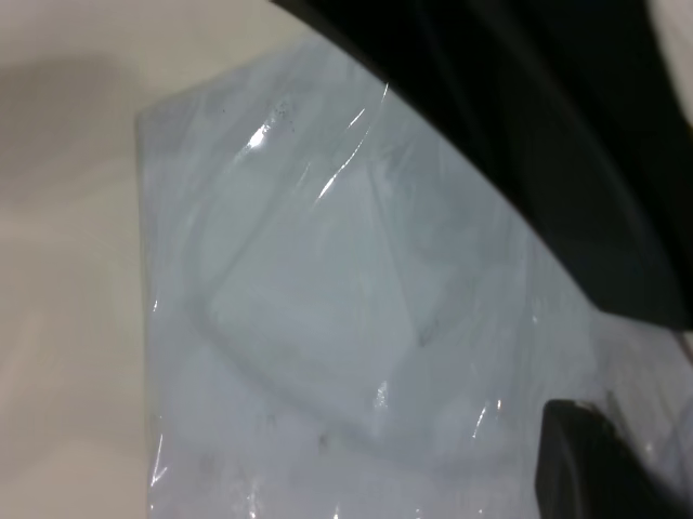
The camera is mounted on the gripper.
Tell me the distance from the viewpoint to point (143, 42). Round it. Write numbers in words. thirty-nine centimetres
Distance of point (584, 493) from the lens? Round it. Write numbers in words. nine centimetres
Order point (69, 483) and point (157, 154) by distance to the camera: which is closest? point (69, 483)
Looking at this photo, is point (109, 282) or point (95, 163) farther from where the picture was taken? point (95, 163)
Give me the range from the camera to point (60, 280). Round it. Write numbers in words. thirty-one centimetres
